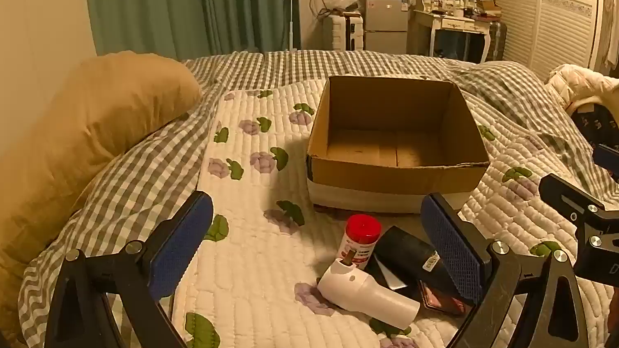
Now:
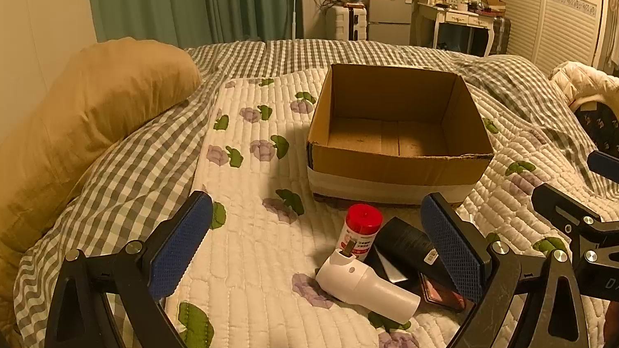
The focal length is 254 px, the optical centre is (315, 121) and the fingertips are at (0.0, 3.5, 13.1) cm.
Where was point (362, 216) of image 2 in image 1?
[361, 226]
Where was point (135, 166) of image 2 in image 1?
[138, 179]
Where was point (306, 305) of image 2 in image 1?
[309, 313]
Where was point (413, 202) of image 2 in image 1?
[411, 211]
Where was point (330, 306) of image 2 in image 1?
[332, 313]
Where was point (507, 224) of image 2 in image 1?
[505, 229]
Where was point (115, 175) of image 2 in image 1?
[118, 189]
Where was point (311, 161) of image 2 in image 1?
[310, 173]
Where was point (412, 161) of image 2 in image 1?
[409, 171]
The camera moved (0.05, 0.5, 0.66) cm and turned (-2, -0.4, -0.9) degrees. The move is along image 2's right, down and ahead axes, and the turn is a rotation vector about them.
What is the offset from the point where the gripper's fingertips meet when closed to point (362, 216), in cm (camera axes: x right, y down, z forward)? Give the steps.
Match in image 1: (361, 226)
Lens distortion: small
Without the rotation = (361, 226) rotated by (2, 0.4, 0.9) degrees = (361, 217)
Parallax in x = 361 - 362 = -1 px, too small to triangulate
Estimated depth: about 23.5 cm
Right of the camera: about 4.6 cm
Down from the camera: about 9.4 cm
Offset = (right, down, depth) - fingertips = (4.6, 9.4, 23.5) - (0.0, 3.5, 13.1) = (4.6, 5.9, 10.4) cm
Between the fingers? no
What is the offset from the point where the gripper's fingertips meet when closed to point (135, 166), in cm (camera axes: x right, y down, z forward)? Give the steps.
Match in image 1: (138, 179)
Lens distortion: too large to triangulate
Estimated depth: about 22.2 cm
Right of the camera: about -19.6 cm
Down from the camera: about 4.9 cm
Offset = (right, down, depth) - fingertips = (-19.6, 4.9, 22.2) - (0.0, 3.5, 13.1) = (-19.6, 1.4, 9.1) cm
Between the fingers? no
